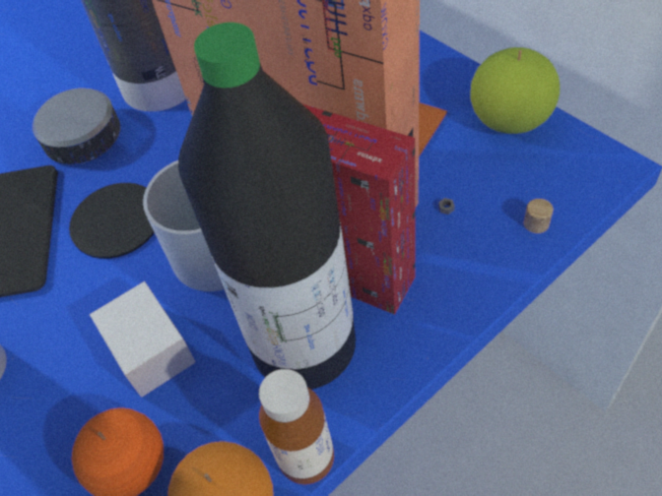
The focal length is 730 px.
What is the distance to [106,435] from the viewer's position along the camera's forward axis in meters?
0.51

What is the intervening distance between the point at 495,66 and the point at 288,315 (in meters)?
0.33

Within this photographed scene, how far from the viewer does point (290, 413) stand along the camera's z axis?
0.45m

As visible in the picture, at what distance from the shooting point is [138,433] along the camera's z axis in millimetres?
515

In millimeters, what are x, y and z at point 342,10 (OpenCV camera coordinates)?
(7, -151, 463)

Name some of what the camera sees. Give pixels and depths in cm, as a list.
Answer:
- bottle (268, 211): 39.3 cm
- block (142, 339): 57.2 cm
- can (76, 126): 73.2 cm
- cylinder (538, 216): 62.9 cm

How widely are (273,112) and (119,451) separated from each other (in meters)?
0.27

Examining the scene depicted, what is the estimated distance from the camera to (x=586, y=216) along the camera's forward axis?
653 mm

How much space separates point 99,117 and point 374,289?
1.146ft

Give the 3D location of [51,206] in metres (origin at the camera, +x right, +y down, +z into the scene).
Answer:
(-0.276, -0.041, 0.711)

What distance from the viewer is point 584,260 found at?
1229 millimetres

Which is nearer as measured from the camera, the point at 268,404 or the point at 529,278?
the point at 268,404

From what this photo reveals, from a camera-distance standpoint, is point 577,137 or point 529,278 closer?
point 529,278

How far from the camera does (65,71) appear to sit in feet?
2.75

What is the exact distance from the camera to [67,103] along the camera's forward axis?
753 millimetres

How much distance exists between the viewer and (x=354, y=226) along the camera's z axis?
1.755ft

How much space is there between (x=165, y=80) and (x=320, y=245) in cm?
39.5

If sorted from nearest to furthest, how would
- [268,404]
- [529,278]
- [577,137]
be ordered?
[268,404] → [529,278] → [577,137]
